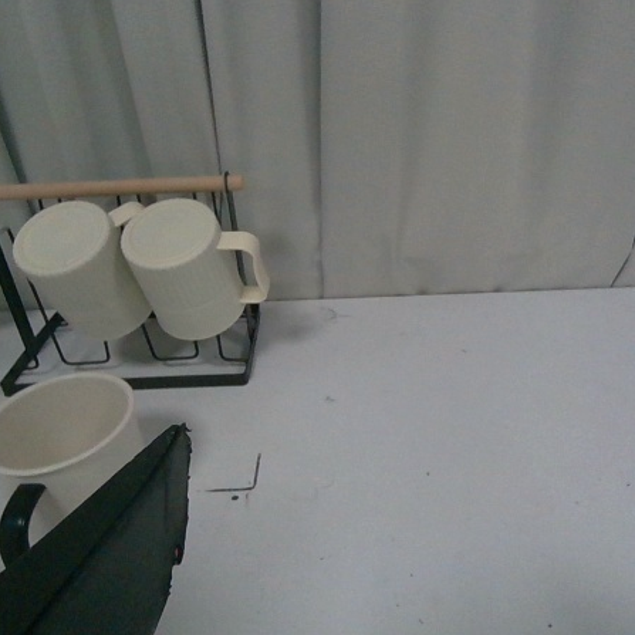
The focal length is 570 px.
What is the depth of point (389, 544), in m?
0.375
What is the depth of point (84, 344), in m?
0.566
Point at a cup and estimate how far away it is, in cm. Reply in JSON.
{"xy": [178, 252], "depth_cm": 42.2}
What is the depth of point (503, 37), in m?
0.478
